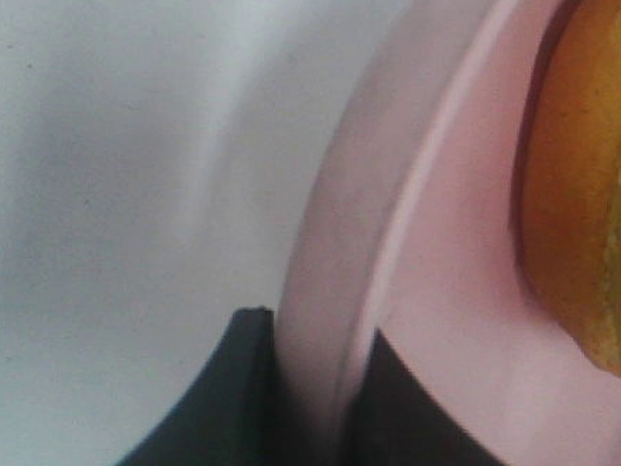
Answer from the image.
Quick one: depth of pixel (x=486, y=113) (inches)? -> 5.3
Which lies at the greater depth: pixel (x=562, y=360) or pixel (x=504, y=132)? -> pixel (x=562, y=360)
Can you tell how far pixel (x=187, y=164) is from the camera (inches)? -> 7.1
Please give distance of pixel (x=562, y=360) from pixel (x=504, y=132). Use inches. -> 2.4
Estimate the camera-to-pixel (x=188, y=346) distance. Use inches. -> 7.5
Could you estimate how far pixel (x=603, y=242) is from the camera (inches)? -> 5.4
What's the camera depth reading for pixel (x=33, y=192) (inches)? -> 6.5
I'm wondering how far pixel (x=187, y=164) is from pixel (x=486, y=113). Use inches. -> 3.2
